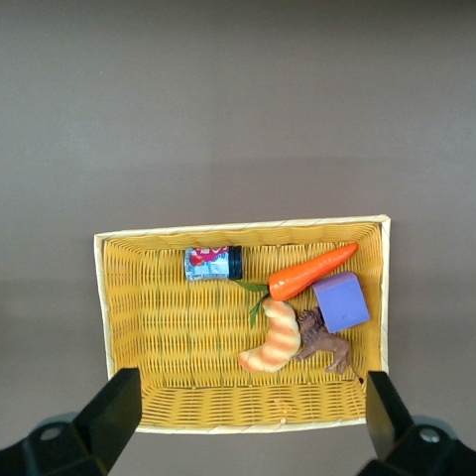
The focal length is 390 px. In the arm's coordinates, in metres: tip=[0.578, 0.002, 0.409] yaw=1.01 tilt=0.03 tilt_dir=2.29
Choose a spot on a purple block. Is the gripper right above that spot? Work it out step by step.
Purple block: at (338, 293)
Where the gripper would land: (270, 256)
Error right in the image ≈ 0.093 m
Error up in the image ≈ -0.046 m
Image right, in the arm's axes = (cos(yaw), sin(yaw)) = (cos(1.01), sin(1.01)) = (0.532, 0.847)
Image up, in the arm's axes = (-sin(yaw), cos(yaw)) = (-0.847, 0.532)
Move = error right × image right + error up × image up = 0.093 × (0.532, 0.847) + (-0.046) × (-0.847, 0.532) = (0.088, 0.054) m
New position = tip + move = (0.578, 0.002) + (0.088, 0.054) = (0.666, 0.056) m
Distance to move = √(0.088² + 0.054²) = 0.103 m
Lined up (within 0.02 m)? 0.103 ≥ 0.02, so no
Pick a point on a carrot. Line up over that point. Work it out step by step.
Carrot: at (293, 280)
Where the gripper would land: (270, 256)
Error right in the image ≈ 0.030 m
Error up in the image ≈ -0.029 m
Image right, in the arm's axes = (cos(yaw), sin(yaw)) = (cos(1.01), sin(1.01)) = (0.532, 0.847)
Image up, in the arm's axes = (-sin(yaw), cos(yaw)) = (-0.847, 0.532)
Move = error right × image right + error up × image up = 0.030 × (0.532, 0.847) + (-0.029) × (-0.847, 0.532) = (0.041, 0.010) m
New position = tip + move = (0.578, 0.002) + (0.041, 0.010) = (0.619, 0.012) m
Distance to move = √(0.041² + 0.010²) = 0.042 m
Lined up already (within 0.02 m)? 0.042 ≥ 0.02, so no
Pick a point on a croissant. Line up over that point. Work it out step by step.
Croissant: at (271, 356)
Where the gripper would land: (270, 256)
Error right in the image ≈ -0.002 m
Error up in the image ≈ -0.140 m
Image right, in the arm's axes = (cos(yaw), sin(yaw)) = (cos(1.01), sin(1.01)) = (0.532, 0.847)
Image up, in the arm's axes = (-sin(yaw), cos(yaw)) = (-0.847, 0.532)
Move = error right × image right + error up × image up = -0.002 × (0.532, 0.847) + (-0.140) × (-0.847, 0.532) = (0.118, -0.076) m
New position = tip + move = (0.578, 0.002) + (0.118, -0.076) = (0.696, -0.074) m
Distance to move = √(0.118² + (-0.076)²) = 0.140 m
Lined up already (within 0.02 m)? 0.140 ≥ 0.02, so no
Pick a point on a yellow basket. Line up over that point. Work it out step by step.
Yellow basket: at (178, 329)
Where the gripper would land: (270, 256)
Error right in the image ≈ -0.142 m
Error up in the image ≈ -0.109 m
Image right, in the arm's axes = (cos(yaw), sin(yaw)) = (cos(1.01), sin(1.01)) = (0.532, 0.847)
Image up, in the arm's axes = (-sin(yaw), cos(yaw)) = (-0.847, 0.532)
Move = error right × image right + error up × image up = -0.142 × (0.532, 0.847) + (-0.109) × (-0.847, 0.532) = (0.017, -0.178) m
New position = tip + move = (0.578, 0.002) + (0.017, -0.178) = (0.595, -0.176) m
Distance to move = √(0.017² + (-0.178)²) = 0.179 m
Lined up already (within 0.02 m)? 0.179 ≥ 0.02, so no
